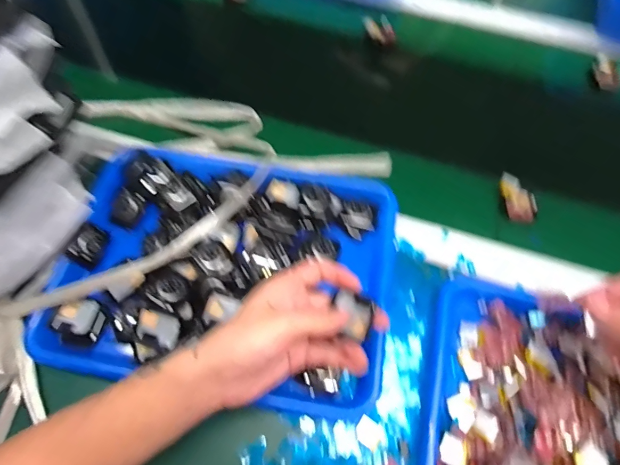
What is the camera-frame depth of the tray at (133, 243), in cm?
40.7
